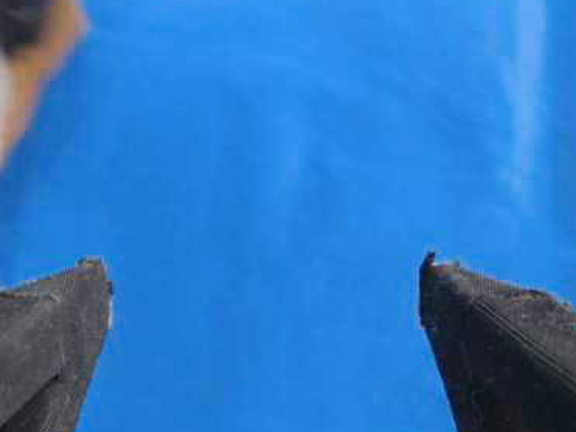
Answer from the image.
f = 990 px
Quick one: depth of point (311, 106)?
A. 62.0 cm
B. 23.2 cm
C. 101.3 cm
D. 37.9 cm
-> D. 37.9 cm
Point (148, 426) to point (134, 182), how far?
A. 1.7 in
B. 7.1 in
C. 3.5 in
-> C. 3.5 in
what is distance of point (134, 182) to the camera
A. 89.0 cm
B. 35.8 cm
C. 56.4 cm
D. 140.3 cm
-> B. 35.8 cm
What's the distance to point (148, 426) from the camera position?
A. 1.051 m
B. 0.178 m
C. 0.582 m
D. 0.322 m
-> D. 0.322 m
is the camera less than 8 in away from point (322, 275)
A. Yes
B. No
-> B. No
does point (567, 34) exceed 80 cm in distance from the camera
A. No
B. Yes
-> A. No
